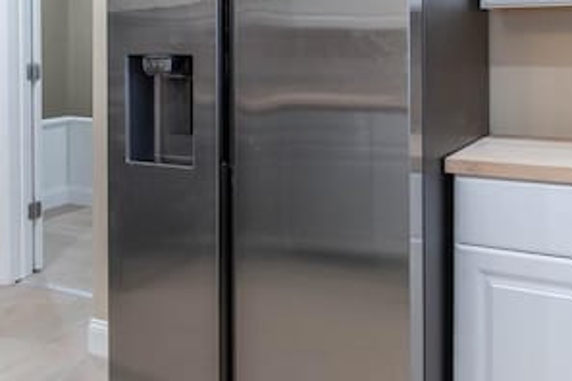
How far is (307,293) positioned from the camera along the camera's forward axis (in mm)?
1728

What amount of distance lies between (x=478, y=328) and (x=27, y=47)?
274cm

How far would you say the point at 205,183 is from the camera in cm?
185

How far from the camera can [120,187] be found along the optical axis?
1.97m

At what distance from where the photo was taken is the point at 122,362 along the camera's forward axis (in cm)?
207

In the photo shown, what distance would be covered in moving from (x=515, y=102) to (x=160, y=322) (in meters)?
1.32

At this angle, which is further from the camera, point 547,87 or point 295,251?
point 547,87

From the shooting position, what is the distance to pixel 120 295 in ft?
6.69

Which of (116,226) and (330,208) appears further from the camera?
(116,226)

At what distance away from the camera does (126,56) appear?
6.30 feet

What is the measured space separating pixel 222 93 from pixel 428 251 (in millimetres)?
668

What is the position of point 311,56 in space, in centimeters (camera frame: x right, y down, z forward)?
(6, -33, 164)

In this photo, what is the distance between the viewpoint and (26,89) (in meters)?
3.50

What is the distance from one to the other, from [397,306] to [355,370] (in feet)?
0.65

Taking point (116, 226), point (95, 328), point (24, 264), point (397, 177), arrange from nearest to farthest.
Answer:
point (397, 177) < point (116, 226) < point (95, 328) < point (24, 264)

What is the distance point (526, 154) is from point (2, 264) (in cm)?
283

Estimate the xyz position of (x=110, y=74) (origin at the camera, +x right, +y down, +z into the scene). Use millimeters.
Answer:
(-521, -346, 1950)

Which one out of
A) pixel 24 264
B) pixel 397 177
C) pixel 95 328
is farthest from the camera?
pixel 24 264

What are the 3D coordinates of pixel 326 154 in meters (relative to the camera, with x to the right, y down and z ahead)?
(0.10, -0.09, 1.66)

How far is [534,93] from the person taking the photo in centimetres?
221

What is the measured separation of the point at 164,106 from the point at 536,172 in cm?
105

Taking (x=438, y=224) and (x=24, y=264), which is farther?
(x=24, y=264)

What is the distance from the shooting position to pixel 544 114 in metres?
2.21
